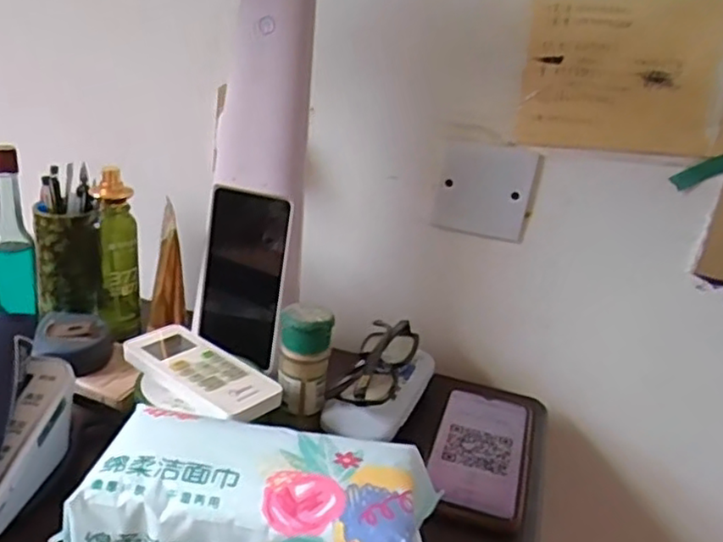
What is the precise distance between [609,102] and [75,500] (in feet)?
1.580

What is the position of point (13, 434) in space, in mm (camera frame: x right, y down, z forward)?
(-222, 104, 420)

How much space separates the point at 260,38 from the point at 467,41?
178 mm

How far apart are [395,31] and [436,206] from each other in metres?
0.158

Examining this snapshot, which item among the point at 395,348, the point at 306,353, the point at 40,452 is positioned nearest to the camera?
the point at 40,452

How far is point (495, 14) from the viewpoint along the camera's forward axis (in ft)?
1.805

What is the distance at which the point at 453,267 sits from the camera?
0.645m

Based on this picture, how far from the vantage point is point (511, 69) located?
22.12 inches

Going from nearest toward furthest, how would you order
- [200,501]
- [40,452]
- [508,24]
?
[200,501] < [40,452] < [508,24]

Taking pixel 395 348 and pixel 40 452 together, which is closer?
pixel 40 452

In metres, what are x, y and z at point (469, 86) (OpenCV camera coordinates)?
(0.091, -0.155, 0.570)

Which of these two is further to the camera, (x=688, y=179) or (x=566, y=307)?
(x=566, y=307)

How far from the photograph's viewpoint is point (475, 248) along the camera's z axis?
0.631 meters

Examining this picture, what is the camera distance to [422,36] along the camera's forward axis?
0.568m

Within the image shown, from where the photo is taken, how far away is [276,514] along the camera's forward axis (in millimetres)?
361

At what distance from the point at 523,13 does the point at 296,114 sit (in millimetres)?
205

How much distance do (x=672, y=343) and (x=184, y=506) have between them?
0.495 meters

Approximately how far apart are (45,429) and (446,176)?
0.385m

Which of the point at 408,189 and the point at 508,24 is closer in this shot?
the point at 508,24

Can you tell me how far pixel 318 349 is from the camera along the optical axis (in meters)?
0.509

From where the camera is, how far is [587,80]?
55.0cm

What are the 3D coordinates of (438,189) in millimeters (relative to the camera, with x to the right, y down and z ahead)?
(70, -75, 617)

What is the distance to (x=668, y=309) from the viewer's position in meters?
0.625
